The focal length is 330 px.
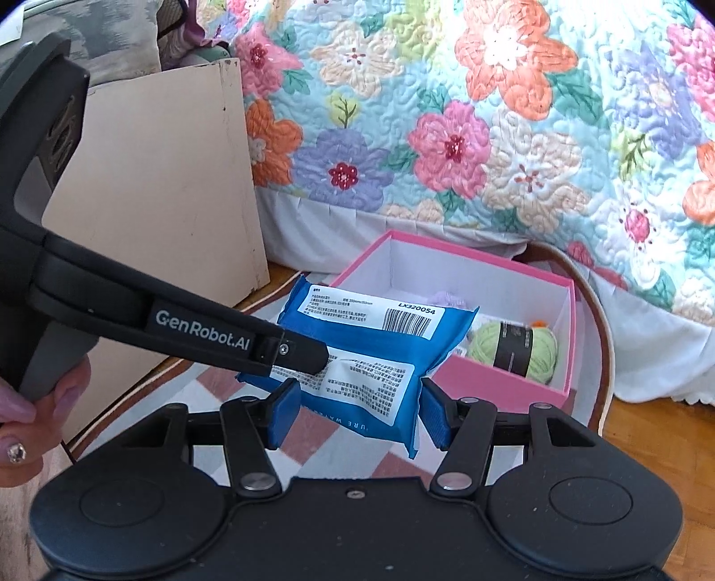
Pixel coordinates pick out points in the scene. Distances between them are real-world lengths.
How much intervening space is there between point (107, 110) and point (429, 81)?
455mm

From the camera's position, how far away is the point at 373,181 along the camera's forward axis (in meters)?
0.518

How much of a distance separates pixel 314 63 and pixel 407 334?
0.522 m

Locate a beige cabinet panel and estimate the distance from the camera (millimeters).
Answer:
(170, 178), 356 millimeters

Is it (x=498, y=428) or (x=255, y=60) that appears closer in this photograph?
(x=498, y=428)

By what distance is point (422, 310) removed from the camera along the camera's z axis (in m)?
0.148

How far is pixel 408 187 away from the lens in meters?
0.517

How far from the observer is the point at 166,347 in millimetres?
82

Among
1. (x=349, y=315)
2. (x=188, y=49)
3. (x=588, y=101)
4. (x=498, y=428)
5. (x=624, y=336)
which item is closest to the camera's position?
(x=498, y=428)

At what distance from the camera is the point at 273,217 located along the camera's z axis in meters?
0.575

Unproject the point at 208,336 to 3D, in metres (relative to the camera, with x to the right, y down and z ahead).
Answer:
(-0.043, 0.008, 0.092)

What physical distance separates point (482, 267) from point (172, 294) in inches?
17.24

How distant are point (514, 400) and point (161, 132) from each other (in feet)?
1.635

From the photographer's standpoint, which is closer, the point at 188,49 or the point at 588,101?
the point at 588,101

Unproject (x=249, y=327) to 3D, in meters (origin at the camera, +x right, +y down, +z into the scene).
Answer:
(-0.034, 0.006, 0.104)

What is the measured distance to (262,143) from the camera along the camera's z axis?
0.492m

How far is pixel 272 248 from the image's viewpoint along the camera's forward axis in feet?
2.005

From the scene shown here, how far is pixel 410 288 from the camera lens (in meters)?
0.542
